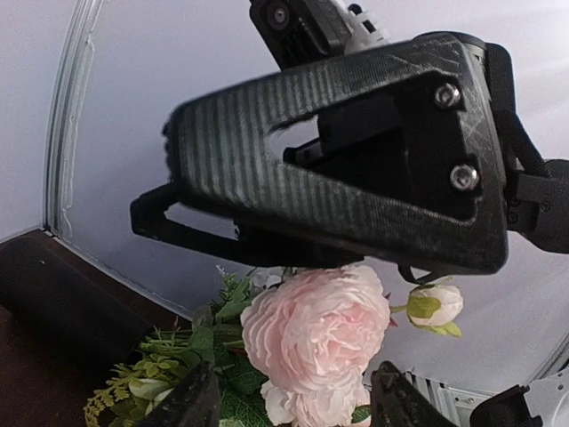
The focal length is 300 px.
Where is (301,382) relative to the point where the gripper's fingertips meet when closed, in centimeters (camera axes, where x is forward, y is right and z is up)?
(3.5, 0.4, -2.3)

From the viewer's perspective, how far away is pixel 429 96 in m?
0.064

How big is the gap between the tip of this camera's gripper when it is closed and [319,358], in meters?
0.033

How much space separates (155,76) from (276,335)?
41.8 centimetres

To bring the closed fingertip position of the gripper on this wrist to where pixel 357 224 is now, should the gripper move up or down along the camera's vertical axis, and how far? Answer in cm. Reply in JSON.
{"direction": "up", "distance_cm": 5.3}

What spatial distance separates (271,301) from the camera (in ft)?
0.456

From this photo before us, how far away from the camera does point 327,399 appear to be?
0.487 ft

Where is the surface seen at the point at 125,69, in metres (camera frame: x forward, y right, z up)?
(0.387, -0.266, 0.245)

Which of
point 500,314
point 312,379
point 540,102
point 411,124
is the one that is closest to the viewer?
point 411,124

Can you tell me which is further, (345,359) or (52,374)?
(52,374)

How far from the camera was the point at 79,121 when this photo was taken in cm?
42.7

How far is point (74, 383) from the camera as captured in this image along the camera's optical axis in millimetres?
228

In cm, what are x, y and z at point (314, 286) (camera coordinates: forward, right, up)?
(13.5, 1.0, -2.9)

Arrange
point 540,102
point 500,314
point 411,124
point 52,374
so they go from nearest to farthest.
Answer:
point 411,124 → point 52,374 → point 540,102 → point 500,314

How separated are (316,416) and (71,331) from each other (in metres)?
0.241

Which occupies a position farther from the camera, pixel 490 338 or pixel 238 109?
pixel 490 338

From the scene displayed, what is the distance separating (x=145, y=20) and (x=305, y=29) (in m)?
0.413

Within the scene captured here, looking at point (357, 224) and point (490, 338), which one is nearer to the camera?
point (357, 224)

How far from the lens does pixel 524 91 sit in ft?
0.930

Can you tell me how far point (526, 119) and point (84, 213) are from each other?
73.2 cm

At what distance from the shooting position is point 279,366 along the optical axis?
13.1cm

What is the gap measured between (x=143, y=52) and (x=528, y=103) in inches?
21.95

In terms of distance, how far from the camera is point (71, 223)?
491mm

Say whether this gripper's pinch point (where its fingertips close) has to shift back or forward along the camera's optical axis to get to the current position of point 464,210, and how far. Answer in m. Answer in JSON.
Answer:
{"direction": "back", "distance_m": 0.031}

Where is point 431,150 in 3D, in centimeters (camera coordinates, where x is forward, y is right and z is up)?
(6.7, 3.4, 1.8)

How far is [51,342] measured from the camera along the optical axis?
0.751 ft
